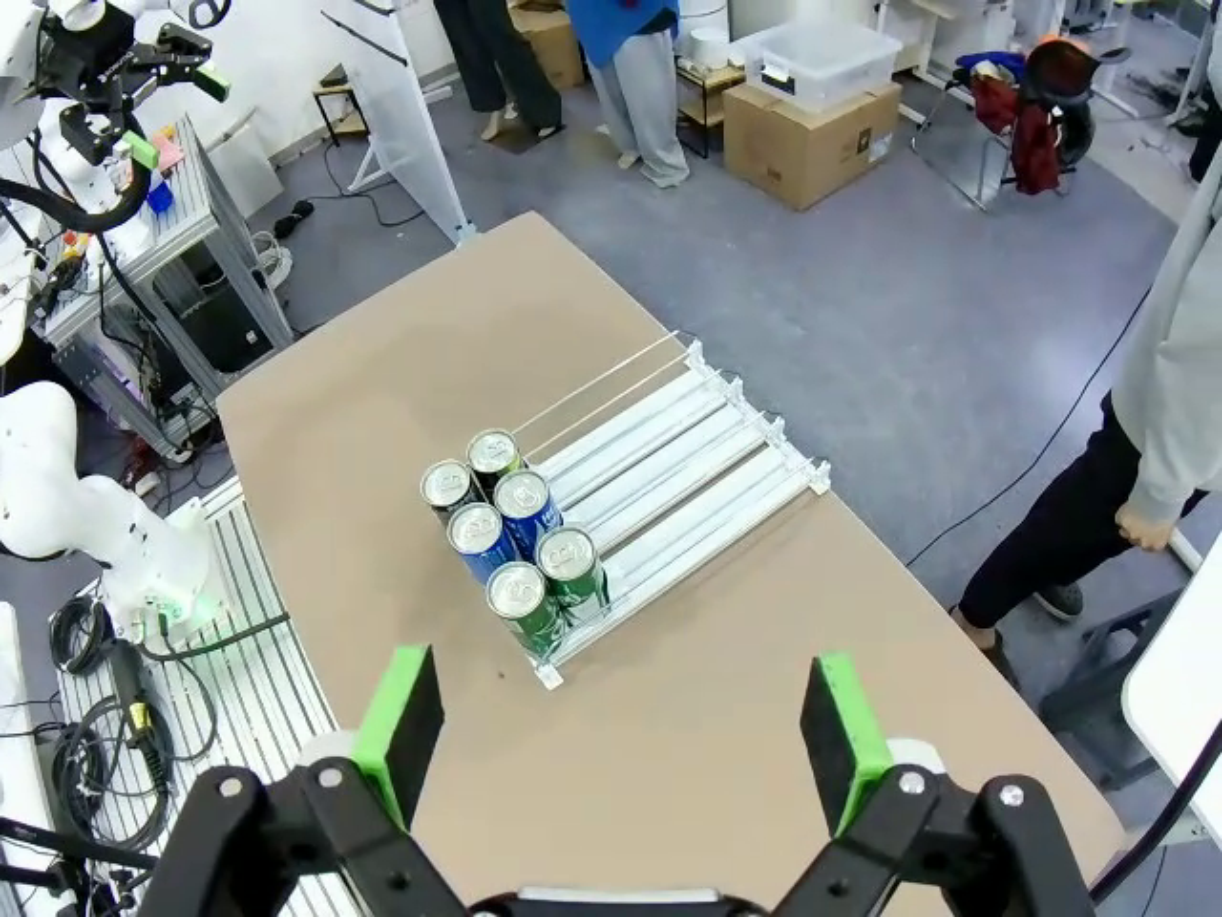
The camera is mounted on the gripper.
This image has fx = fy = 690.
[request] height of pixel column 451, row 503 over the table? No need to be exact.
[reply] 12 centimetres.
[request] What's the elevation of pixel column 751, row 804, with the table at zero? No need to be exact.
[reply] 0 centimetres.
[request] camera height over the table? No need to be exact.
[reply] 68 centimetres.
